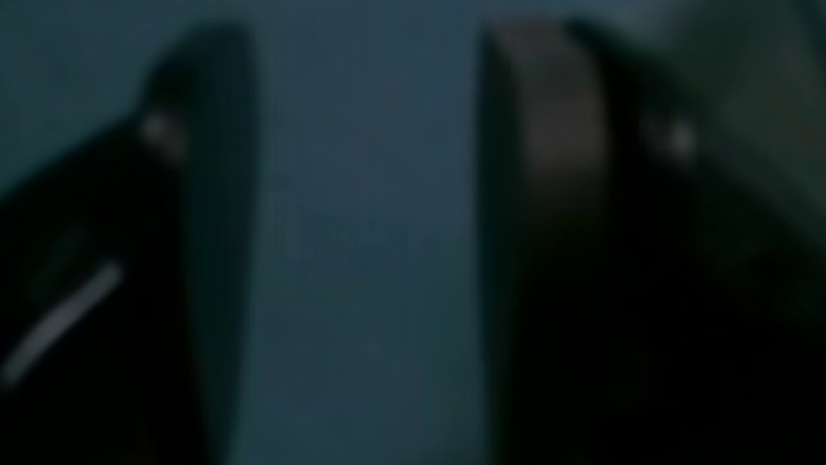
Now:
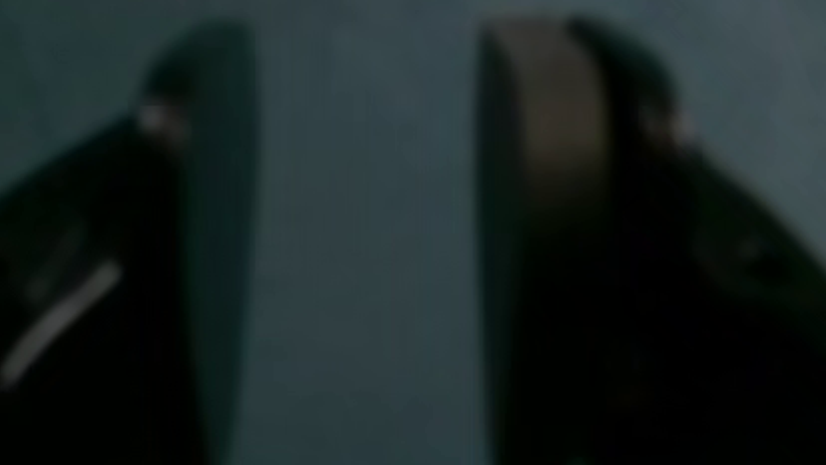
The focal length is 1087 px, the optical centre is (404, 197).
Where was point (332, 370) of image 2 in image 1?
[332, 203]
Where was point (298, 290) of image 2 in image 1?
[297, 117]
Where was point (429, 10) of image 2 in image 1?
out of view
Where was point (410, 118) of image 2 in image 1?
out of view
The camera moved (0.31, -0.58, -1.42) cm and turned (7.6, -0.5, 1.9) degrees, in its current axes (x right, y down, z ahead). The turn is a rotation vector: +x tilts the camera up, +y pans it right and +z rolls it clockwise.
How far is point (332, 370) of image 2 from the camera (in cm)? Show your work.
In image 1: (332, 203)
Lens distortion: small
With the camera's turn undone = (332, 203) rotated by (-7.6, 0.5, -1.9) degrees = (344, 350)
Parallax in y = 350 - 370 = -20 px
Pixels from centre = 350 - 197 = 153 px
Depth = (focal length * move down - pixels from centre * move ahead) / parallax = (1087 * (-0.58) - 153 * (-1.42)) / (-20) = (-630.46 - (-217.26)) / (-20) = -413.2 / (-20) = 20.7 cm
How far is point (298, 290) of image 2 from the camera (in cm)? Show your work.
In image 1: (297, 117)
Lens distortion: small
With the camera's turn undone = (297, 117) rotated by (-7.6, 0.5, -1.9) degrees = (306, 265)
Parallax in y = 265 - 290 = -25 px
Pixels from centre = 265 - 197 = 68 px
Depth = (focal length * move down - pixels from centre * move ahead) / parallax = (1087 * (-0.58) - 68 * (-1.42)) / (-25) = (-630.46 - (-96.56)) / (-25) = -533.9 / (-25) = 21.4 cm
